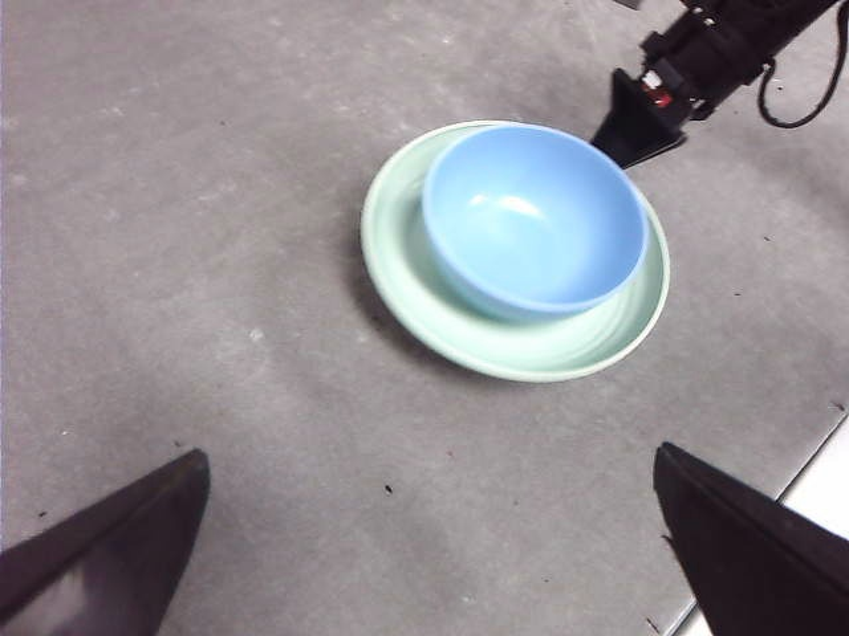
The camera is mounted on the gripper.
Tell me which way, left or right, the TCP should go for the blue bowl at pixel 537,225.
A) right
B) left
A
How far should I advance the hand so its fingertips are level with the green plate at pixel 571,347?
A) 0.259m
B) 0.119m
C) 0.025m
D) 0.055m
A
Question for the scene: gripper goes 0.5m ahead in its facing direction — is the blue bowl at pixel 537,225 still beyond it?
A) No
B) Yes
A
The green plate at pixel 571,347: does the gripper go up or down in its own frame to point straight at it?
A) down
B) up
A
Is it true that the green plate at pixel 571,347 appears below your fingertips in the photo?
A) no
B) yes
A
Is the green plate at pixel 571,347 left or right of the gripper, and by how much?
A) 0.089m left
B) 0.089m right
B
